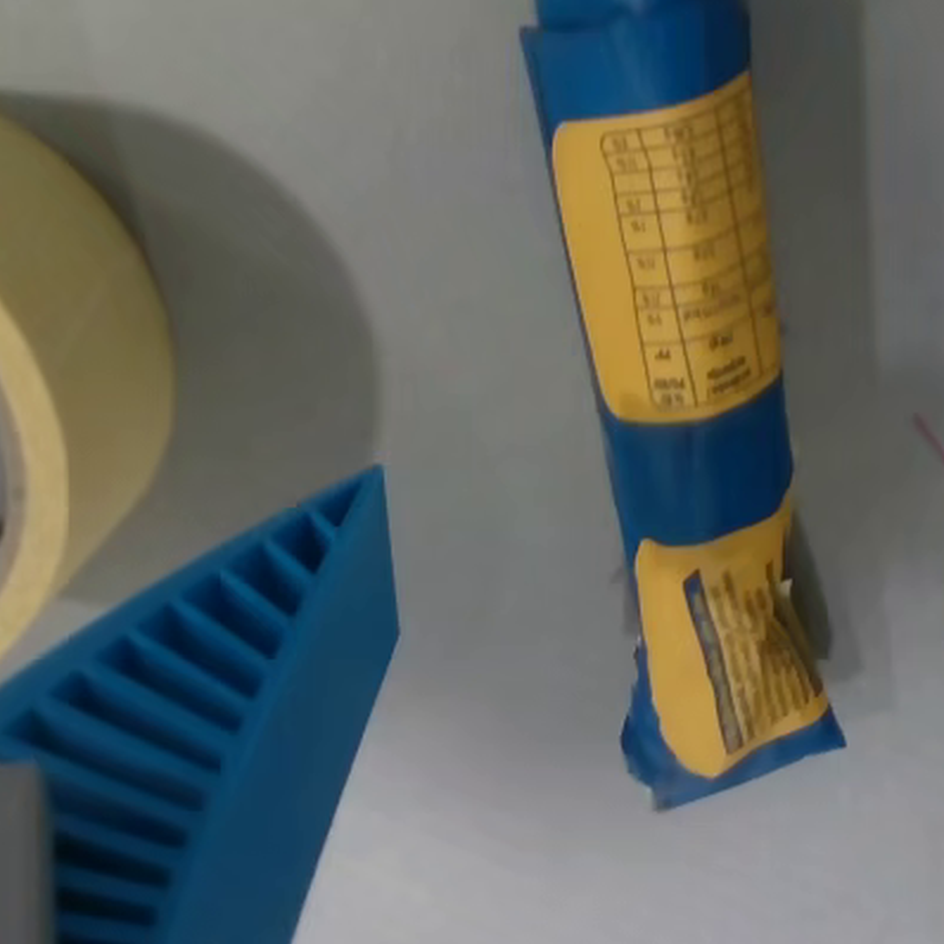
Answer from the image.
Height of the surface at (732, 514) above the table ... 3.1 cm.
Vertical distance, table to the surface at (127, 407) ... 2.3 cm.
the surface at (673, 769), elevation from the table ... 2.7 cm.
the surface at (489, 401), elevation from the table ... 0.0 cm.
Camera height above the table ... 24.8 cm.
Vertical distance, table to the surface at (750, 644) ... 3.1 cm.
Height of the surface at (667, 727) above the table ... 2.8 cm.
